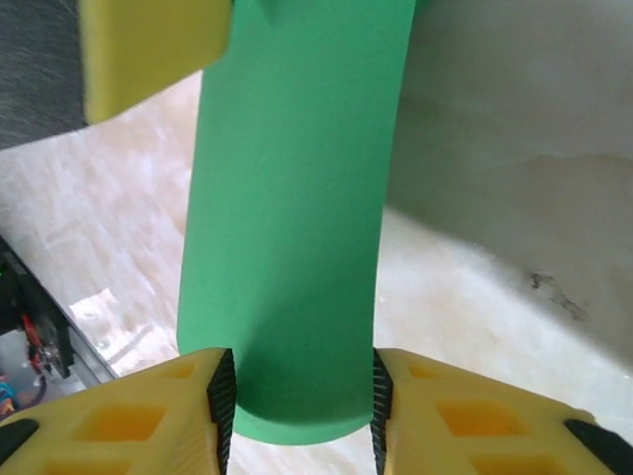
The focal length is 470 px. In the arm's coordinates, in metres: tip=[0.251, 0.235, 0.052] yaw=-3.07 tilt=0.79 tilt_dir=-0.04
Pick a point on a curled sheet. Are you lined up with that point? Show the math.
Curled sheet: pixel (299, 165)
Going straight down, the gripper lands at: (302, 370)
Error right in the picture ≈ -0.013 m
Error up in the picture ≈ 0.037 m
Picture right, in the arm's axes = (cos(yaw), sin(yaw)) = (cos(-3.07), sin(-3.07)) = (-0.997, -0.072)
Picture up, in the arm's axes = (-sin(yaw), cos(yaw)) = (0.072, -0.997)
Move = error right · picture right + error up · picture up = -0.013 · (-0.997, -0.072) + 0.037 · (0.072, -0.997) = (0.016, -0.036) m
Goal = tip + move = (0.251, 0.235) + (0.016, -0.036) = (0.267, 0.199) m
Length of the move = √(0.016² + (-0.036)²) = 0.039 m
Lined up (within 0.02 m)? 0.039 ≥ 0.02, so no
